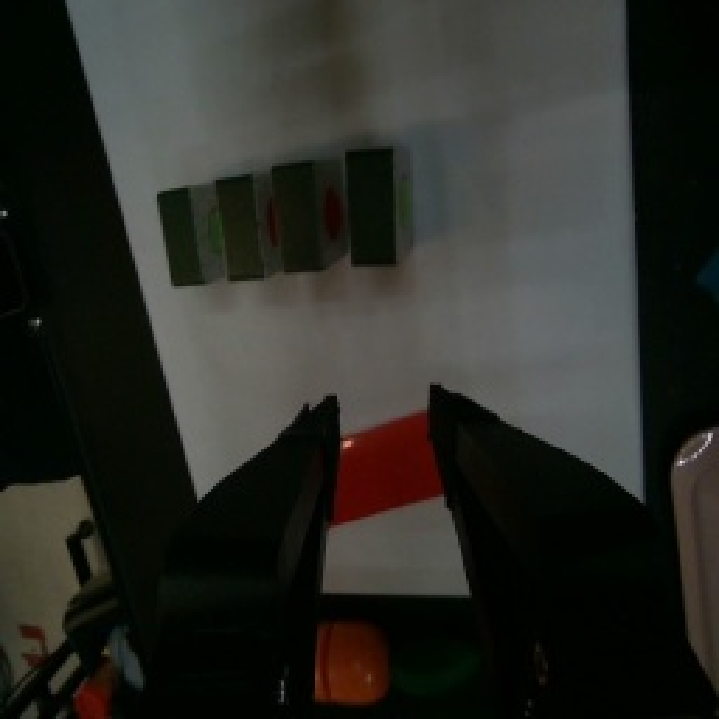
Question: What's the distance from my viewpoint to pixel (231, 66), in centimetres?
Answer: 21.6 centimetres.

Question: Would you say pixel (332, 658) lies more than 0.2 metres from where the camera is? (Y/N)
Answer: Y.

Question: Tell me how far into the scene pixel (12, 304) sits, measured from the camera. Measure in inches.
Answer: 11.5 inches.

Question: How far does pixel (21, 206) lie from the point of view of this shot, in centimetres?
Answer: 27.0 centimetres.

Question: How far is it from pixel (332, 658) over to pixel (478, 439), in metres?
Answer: 0.217 metres.

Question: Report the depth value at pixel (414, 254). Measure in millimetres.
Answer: 217 millimetres.

